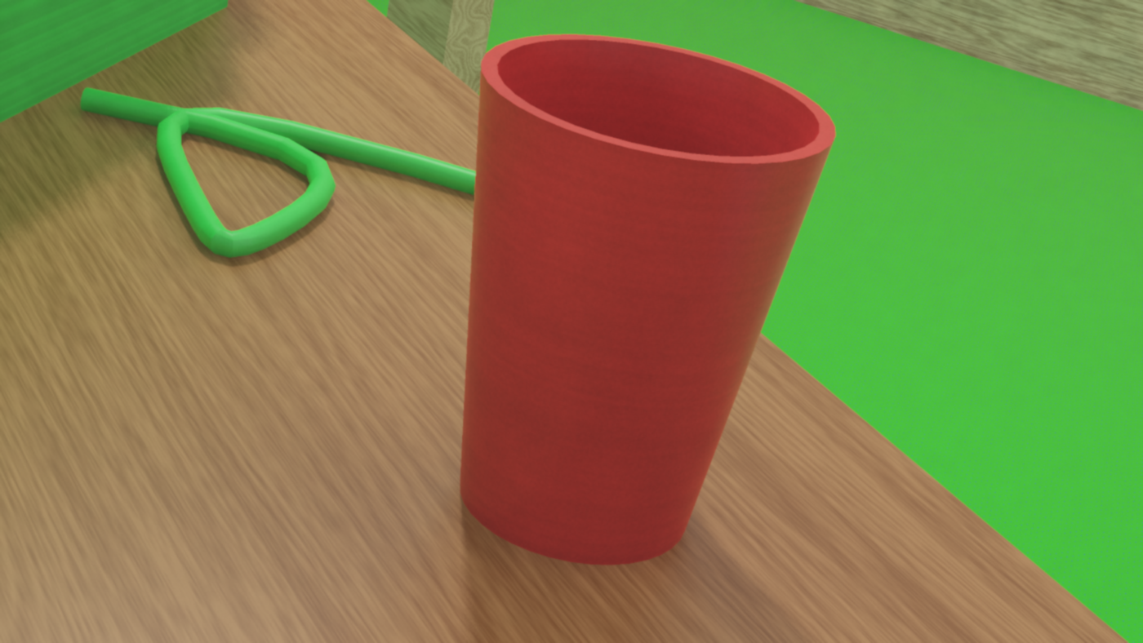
What's the depth of point 700,238 in this frame, in centimetres? Tell me briefly.
Answer: The camera is separated from point 700,238 by 34.4 cm.
Of point 47,258 and point 302,640, which sits deeper in the scene? Tell me briefly.
Answer: Comparing point 47,258 with point 302,640, the object at greater depth is point 47,258.
distance camera the cup at 620,281
Give it in centimetres. Tell me briefly.
Answer: The distance from the camera to the cup at 620,281 is 34.8 cm.
I'd like the distance from the camera to point 778,197. Give it in centimetres. Tell me briefly.
Answer: The estimated depth of point 778,197 from the camera is 34.8 cm.
Tell me: point 617,97 or point 854,250, which is nearer the camera? Tell me briefly.
Answer: Depth-wise, of point 617,97 and point 854,250, the nearer is point 617,97.
Not the pixel distance, the real one: how far is point 47,258 from the cup at 620,281, in centimetres? Tell me briefly.
Answer: The estimated distance from the cup at 620,281 to point 47,258 is 17.1 cm.
Kindly provide the distance between point 700,238 and point 778,197. Give it in centimetres. Tell me briefly.
Answer: Point 778,197 lies at a distance from point 700,238 of about 1.6 cm.
